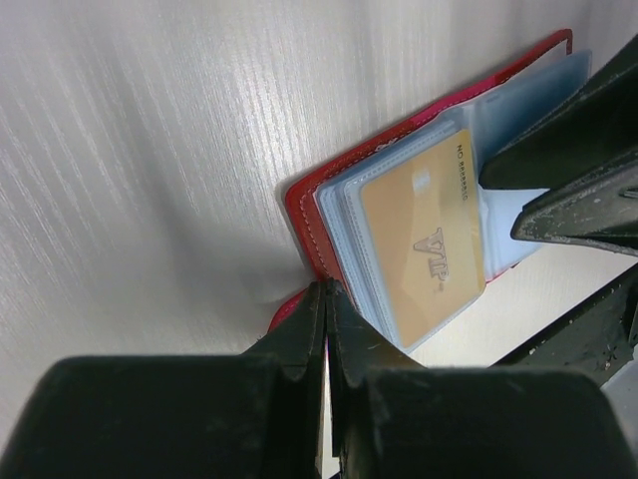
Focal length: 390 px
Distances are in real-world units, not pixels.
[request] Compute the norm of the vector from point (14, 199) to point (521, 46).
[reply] Somewhere around 7.6 in.
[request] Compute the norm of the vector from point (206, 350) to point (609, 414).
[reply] Somewhere around 5.1 in.
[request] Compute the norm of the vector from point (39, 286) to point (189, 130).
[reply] Somewhere around 2.3 in.
